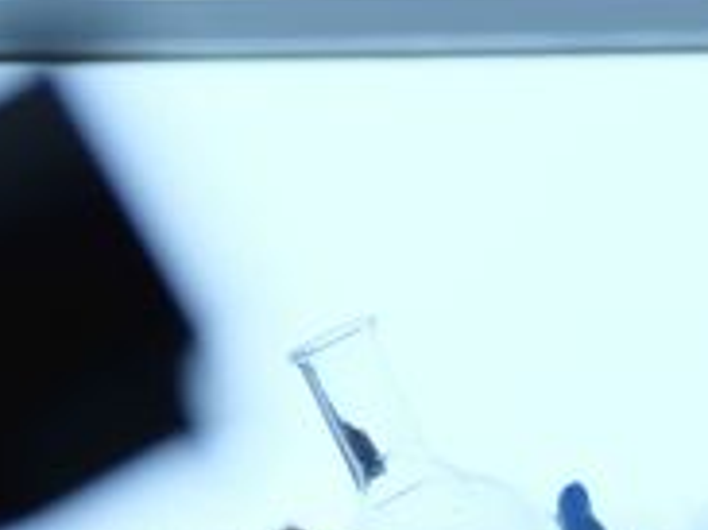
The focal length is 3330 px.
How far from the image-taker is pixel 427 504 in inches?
59.2

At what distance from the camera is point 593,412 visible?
3.20 meters

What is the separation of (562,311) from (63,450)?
1.64 ft

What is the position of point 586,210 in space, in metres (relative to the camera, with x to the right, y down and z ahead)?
(0.22, -0.05, 3.22)

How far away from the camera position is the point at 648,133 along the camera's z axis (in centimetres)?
323

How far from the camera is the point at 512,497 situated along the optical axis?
1.52m

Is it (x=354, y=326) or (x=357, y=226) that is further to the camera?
(x=357, y=226)

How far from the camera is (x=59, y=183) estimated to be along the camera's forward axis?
328cm

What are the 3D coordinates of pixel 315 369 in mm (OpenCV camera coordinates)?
(-17, 46, 1484)

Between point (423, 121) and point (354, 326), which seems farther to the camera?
point (423, 121)

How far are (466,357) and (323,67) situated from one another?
32cm

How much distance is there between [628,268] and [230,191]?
39 cm

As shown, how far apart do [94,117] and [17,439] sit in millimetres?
320

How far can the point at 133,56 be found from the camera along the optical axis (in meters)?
3.26

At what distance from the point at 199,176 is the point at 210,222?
0.05 meters

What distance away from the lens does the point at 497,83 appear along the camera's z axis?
326 centimetres

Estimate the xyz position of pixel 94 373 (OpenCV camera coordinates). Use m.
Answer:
(-0.25, 0.11, 3.25)

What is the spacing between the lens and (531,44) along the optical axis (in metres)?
3.22

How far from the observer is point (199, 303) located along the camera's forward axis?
10.7 ft

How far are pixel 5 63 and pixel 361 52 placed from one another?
35cm
